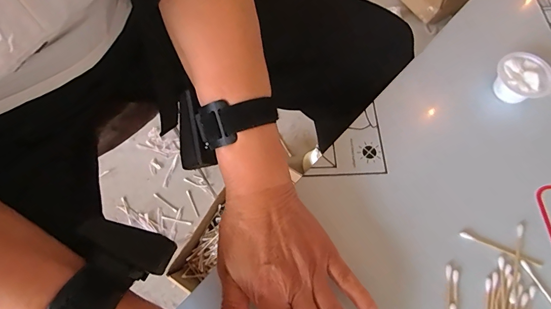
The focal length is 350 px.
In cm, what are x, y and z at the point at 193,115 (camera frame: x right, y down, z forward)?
(-7.2, -3.4, 30.5)

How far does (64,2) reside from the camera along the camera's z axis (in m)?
0.19

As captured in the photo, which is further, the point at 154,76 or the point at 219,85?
the point at 154,76

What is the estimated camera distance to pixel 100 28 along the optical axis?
0.28 meters

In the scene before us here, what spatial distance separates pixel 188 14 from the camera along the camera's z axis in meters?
0.26

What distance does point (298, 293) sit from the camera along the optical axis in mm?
261

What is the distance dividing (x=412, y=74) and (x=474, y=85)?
66mm

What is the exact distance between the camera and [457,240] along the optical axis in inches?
12.29

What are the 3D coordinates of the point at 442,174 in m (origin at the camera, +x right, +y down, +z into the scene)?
(0.164, 0.019, 0.339)

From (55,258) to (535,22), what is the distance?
0.55 m

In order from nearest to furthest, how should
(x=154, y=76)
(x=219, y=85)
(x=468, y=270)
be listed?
(x=219, y=85) → (x=468, y=270) → (x=154, y=76)

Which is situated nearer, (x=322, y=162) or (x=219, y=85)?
(x=219, y=85)

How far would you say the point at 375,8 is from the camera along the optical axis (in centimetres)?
39.2

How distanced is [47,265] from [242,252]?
5.06 inches

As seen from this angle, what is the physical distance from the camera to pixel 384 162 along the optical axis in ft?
1.14

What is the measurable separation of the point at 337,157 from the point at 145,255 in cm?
19.7

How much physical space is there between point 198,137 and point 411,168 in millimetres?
210

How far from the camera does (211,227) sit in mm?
729

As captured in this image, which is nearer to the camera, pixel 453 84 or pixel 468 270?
pixel 468 270

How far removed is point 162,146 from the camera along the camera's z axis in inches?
33.45

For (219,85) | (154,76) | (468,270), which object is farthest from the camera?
(154,76)

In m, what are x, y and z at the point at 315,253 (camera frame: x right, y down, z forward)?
(0.031, 0.078, 0.273)

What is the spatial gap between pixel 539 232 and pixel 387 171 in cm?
14.2
